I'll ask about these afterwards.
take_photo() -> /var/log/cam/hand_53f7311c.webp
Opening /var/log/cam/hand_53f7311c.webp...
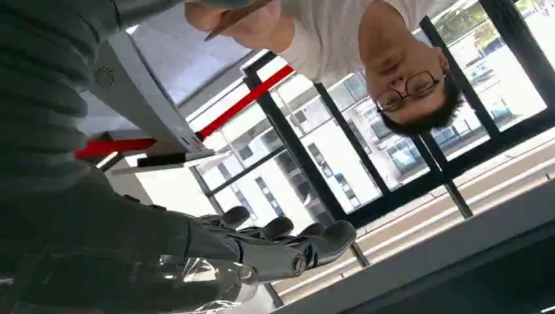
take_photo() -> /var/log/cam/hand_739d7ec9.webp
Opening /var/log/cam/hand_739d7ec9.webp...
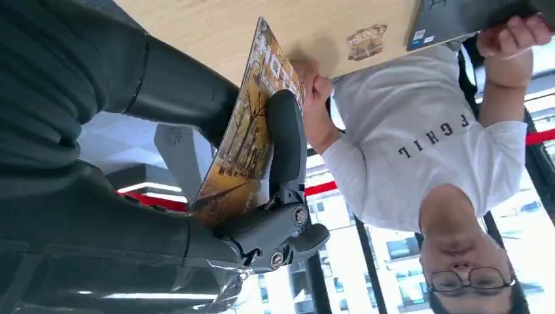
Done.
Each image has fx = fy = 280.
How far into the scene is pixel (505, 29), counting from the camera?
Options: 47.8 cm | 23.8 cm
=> 47.8 cm
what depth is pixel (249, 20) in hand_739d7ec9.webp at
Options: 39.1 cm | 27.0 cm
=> 39.1 cm
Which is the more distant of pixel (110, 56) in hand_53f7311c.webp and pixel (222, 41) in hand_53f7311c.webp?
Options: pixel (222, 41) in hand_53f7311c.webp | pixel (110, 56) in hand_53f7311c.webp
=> pixel (222, 41) in hand_53f7311c.webp
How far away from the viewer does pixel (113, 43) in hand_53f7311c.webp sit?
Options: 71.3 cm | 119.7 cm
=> 119.7 cm
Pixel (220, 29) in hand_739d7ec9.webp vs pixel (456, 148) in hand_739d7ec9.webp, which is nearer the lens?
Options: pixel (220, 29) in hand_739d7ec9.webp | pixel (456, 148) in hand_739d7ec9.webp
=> pixel (220, 29) in hand_739d7ec9.webp
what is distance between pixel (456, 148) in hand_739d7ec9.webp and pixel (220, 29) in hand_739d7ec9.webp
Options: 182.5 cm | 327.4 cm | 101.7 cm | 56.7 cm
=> 56.7 cm
